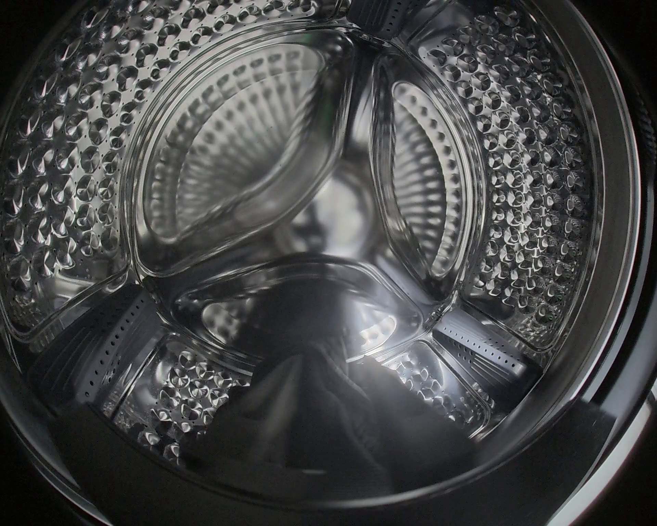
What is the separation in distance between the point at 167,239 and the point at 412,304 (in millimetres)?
374

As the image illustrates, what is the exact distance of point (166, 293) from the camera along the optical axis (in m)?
0.188

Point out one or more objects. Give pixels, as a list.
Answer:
- drum [547,172]

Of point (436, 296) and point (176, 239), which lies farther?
point (436, 296)

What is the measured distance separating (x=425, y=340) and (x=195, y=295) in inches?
14.45

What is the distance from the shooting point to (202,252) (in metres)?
0.198

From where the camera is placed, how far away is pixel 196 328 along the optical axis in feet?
0.690

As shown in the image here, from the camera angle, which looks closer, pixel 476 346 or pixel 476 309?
pixel 476 346

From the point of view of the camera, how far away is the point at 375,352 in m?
0.280

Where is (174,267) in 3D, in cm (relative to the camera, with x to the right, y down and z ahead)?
(-20.6, 0.7, 19.3)

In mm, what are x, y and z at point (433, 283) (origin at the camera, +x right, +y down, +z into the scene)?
(172, 34, 261)

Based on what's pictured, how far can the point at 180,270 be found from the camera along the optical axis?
7.76 inches

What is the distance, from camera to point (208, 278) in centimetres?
20.9

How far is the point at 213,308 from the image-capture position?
222mm

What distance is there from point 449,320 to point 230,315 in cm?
33.1

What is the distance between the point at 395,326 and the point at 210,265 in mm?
296

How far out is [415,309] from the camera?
0.270 metres
